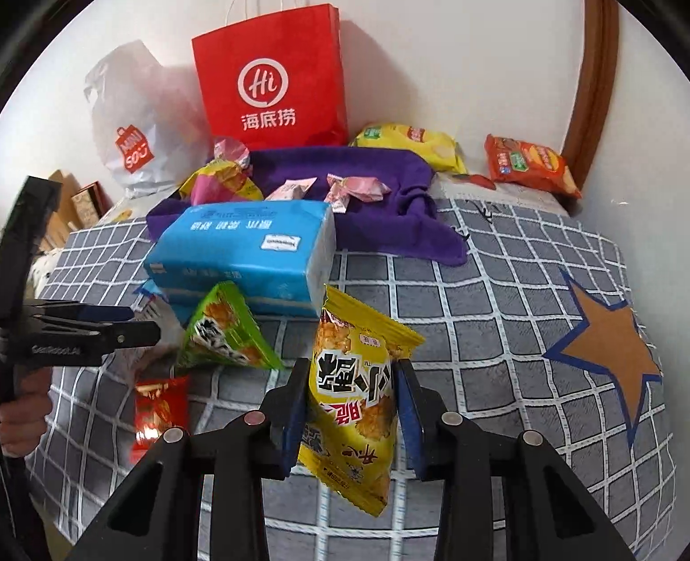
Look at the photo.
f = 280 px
Query: Give me the depth of the checked bedspread at pixel column 504, row 305. Use millimetres. Answer in a sentence.
Result: Looking through the camera, the checked bedspread at pixel column 504, row 305 is about 204 millimetres away.
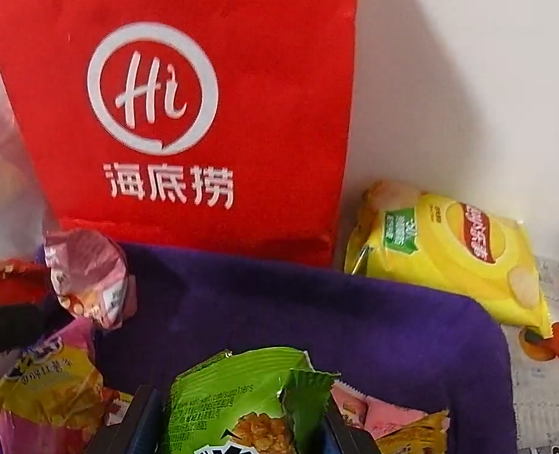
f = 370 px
Query: Give me the depth of the purple tray at pixel column 407, row 325. Use millimetres. Answer in a sentence.
Result: Looking through the camera, the purple tray at pixel column 407, row 325 is about 235 millimetres away.
